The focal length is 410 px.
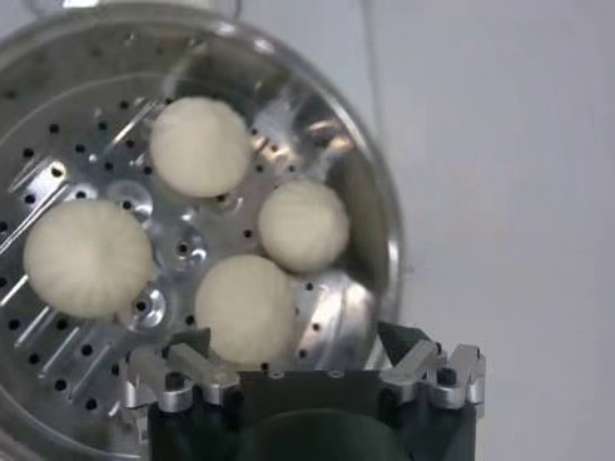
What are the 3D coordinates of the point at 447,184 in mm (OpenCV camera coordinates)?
(160, -52, 489)

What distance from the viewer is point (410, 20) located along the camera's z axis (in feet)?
1.757

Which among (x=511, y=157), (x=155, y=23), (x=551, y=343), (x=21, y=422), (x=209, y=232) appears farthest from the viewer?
(x=511, y=157)

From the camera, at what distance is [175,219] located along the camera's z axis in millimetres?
306

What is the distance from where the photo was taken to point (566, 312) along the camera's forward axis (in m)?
0.420

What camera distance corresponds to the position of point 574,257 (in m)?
0.431

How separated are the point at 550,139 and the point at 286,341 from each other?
14.35 inches

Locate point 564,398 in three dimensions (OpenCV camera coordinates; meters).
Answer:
(0.239, 0.158, 0.398)

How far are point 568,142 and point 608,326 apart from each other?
0.190 m

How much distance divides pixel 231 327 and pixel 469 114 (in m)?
0.392

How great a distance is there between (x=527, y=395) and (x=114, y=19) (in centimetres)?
47.1

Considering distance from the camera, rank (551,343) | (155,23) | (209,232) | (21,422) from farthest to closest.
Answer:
1. (551,343)
2. (209,232)
3. (155,23)
4. (21,422)

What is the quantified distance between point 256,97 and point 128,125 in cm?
10.1

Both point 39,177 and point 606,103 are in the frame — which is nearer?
point 39,177

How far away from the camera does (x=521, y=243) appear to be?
44.8 centimetres

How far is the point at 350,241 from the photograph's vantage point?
337mm

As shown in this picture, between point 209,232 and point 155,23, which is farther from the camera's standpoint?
point 209,232

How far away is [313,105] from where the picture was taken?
1.068 ft

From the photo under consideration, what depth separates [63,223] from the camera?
23.5 cm

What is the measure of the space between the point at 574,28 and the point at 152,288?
1.679 feet

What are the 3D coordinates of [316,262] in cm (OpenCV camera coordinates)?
(0.6, 2.4, 31.5)

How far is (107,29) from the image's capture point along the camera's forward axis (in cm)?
25.5
